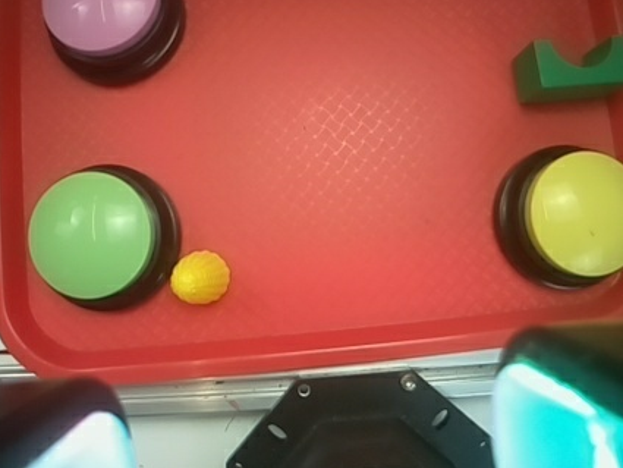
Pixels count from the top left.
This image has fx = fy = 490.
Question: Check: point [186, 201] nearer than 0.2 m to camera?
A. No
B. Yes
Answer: A

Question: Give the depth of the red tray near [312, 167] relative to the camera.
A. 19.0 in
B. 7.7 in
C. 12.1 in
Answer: C

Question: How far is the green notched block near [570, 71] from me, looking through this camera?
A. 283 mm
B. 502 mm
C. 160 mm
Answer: A

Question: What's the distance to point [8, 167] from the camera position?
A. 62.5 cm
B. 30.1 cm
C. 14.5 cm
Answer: B

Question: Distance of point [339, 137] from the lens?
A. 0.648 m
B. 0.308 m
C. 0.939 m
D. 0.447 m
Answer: B

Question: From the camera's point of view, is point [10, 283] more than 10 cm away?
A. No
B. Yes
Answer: B

